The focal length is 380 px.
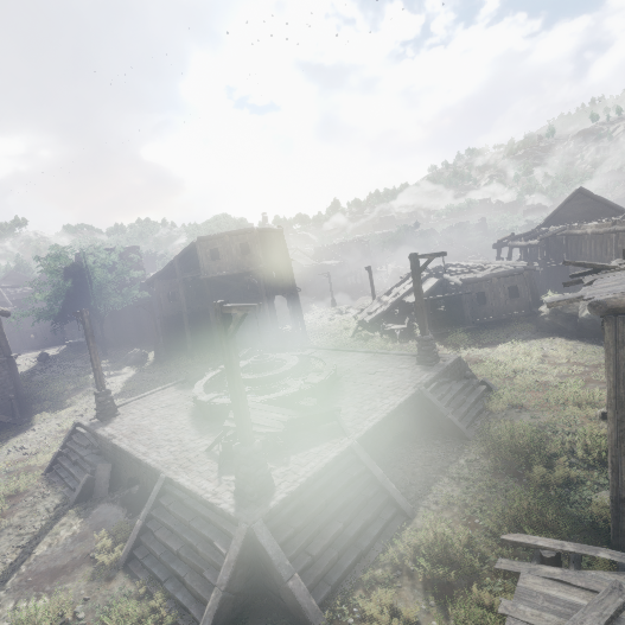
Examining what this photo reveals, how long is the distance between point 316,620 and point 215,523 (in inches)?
112

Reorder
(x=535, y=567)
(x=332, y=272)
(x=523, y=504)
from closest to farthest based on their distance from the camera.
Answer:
(x=535, y=567) → (x=523, y=504) → (x=332, y=272)

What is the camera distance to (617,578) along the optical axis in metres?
6.36

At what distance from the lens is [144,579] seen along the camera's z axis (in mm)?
9307

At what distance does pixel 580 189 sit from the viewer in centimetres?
3695

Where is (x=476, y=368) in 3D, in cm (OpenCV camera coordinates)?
(818, 275, 2003)

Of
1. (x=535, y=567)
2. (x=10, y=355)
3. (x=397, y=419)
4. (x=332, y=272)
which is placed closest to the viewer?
(x=535, y=567)

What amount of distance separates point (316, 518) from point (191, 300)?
26913 millimetres

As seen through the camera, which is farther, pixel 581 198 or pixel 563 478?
pixel 581 198

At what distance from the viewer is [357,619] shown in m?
7.80

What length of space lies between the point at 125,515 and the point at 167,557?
358 centimetres

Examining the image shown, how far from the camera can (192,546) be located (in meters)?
9.02

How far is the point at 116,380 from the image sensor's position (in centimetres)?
2705

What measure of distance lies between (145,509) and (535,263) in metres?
37.1

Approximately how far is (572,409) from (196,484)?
42.7 ft

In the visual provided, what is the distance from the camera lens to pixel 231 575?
7.96m

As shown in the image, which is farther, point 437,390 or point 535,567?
point 437,390

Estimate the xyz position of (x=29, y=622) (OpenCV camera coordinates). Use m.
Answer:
(-6.43, 6.97, 8.57)

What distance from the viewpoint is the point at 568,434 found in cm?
1293

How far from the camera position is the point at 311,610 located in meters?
7.74

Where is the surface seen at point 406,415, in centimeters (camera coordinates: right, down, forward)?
(312, 347, 1339)

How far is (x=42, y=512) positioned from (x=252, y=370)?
340 inches

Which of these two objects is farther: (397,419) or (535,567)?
(397,419)
